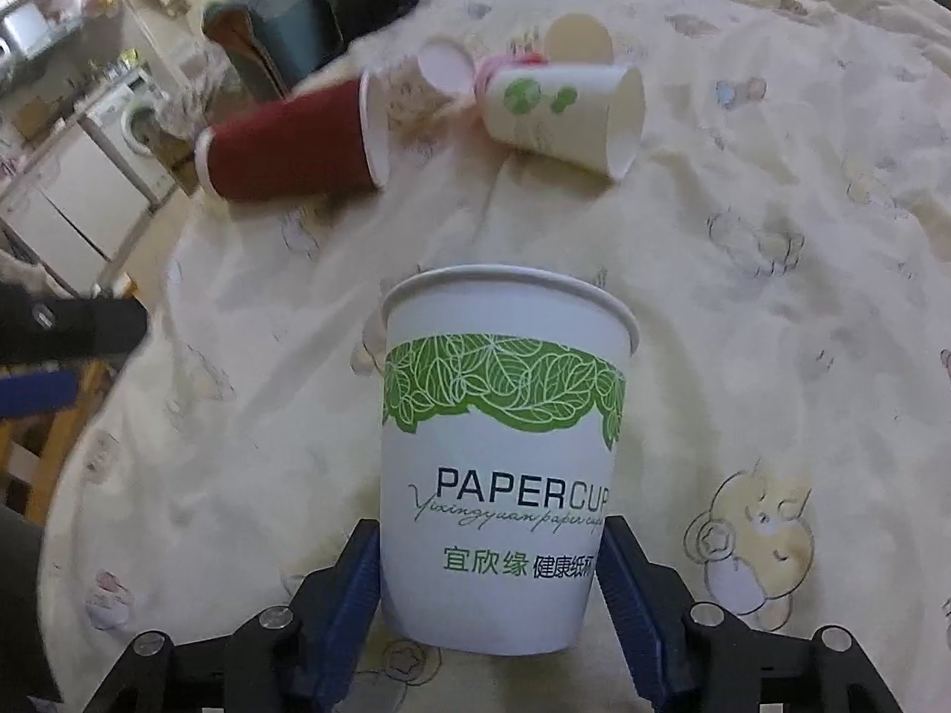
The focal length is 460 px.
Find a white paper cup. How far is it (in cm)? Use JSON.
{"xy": [503, 460], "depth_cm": 9.2}
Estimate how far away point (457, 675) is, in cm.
13.1
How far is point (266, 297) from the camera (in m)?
0.26
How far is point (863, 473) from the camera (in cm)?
12.9
